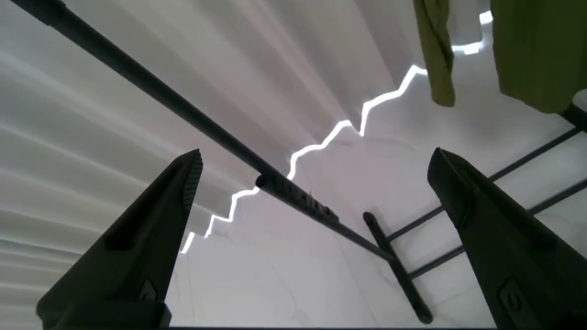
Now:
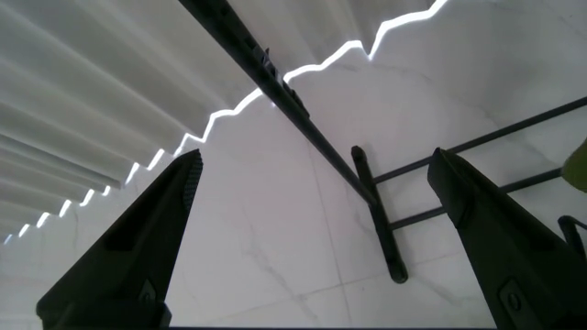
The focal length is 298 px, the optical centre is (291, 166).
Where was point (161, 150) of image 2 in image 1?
[192, 233]
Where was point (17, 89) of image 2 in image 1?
[78, 211]
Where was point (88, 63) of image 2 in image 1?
[135, 181]
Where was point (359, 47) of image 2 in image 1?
[349, 125]
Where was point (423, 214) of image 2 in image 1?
[434, 261]
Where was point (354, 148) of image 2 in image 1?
[365, 213]
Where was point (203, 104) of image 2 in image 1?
[224, 188]
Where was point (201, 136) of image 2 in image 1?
[227, 216]
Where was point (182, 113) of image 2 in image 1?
[210, 201]
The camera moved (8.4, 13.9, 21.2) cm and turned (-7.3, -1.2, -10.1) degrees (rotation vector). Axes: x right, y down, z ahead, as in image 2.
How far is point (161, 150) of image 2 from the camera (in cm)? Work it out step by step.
In image 1: (192, 233)
Lens distortion: small
With the camera's turn undone = (192, 233) rotated by (7.3, 1.2, 10.1) degrees = (194, 177)
Disparity in x = 194 - 161 = 33 px
Pixels from centre = 194 - 291 = -97 px
Depth = (focal length * move right - pixels from centre * move ahead) / disparity = (298 * 8.4 - (-97) * 21.2) / 33 = (2503.2 - (-2056.4)) / 33 = 4559.6 / 33 = 138.2 cm
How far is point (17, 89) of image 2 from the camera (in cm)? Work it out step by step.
In image 1: (78, 211)
Lens distortion: small
With the camera's turn undone = (78, 211) rotated by (7.3, 1.2, 10.1) degrees = (87, 136)
Disparity in x = 87 - 17 = 70 px
Pixels from centre = 87 - 291 = -204 px
Depth = (focal length * move right - pixels from centre * move ahead) / disparity = (298 * 8.4 - (-204) * 21.2) / 70 = (2503.2 - (-4324.8)) / 70 = 6828 / 70 = 97.5 cm
